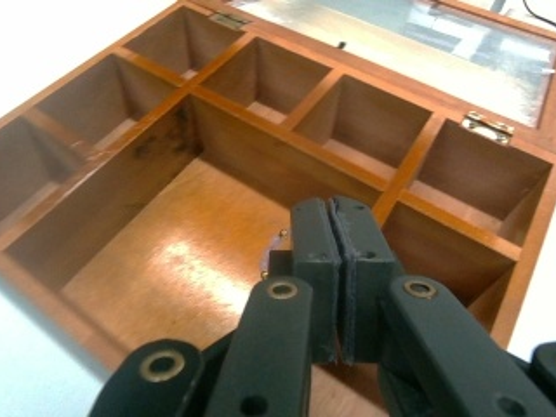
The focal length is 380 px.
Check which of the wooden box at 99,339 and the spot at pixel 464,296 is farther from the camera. The spot at pixel 464,296 is further away.
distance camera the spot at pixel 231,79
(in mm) It's roughly 239 millimeters from the lens.
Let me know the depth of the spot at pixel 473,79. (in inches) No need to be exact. 11 inches, roughly.
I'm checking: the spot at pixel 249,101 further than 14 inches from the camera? No.
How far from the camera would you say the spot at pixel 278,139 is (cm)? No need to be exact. Its depth is about 19 centimeters.
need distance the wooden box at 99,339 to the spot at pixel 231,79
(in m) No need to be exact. Best guess: 0.17 meters.
